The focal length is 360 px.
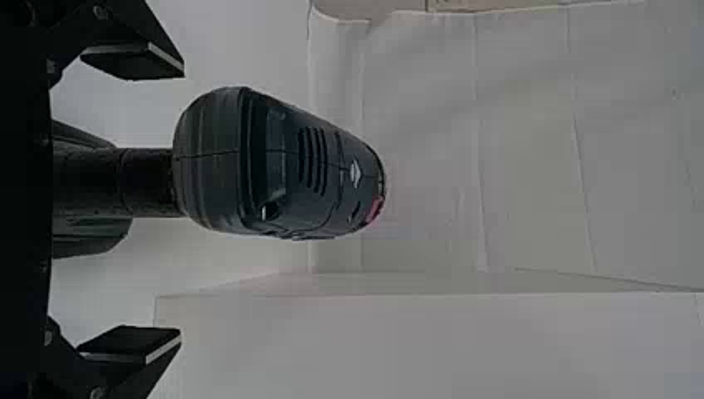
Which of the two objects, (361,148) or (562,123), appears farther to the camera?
(562,123)

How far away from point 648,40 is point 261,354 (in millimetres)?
1136

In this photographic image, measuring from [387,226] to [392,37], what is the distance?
19.81 inches

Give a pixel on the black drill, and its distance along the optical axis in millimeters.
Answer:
(291, 167), 97 millimeters

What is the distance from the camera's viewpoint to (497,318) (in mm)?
246

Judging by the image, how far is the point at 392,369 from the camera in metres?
0.248

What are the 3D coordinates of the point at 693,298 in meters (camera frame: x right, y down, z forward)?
(0.226, 0.064, 0.235)

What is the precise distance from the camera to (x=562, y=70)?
2.917 ft

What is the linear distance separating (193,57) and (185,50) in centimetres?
1.3

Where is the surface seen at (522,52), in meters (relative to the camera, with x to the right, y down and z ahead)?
(0.436, -0.381, 0.906)

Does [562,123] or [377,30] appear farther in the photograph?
[377,30]

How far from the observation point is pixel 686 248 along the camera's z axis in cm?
79.1

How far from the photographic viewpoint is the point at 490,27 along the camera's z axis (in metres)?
0.926

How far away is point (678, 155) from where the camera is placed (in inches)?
32.66

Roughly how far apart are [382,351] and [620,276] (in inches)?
31.26

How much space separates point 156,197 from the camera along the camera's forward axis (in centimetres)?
13.4

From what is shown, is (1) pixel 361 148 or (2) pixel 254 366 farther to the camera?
(2) pixel 254 366

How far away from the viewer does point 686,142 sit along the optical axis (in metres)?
0.833
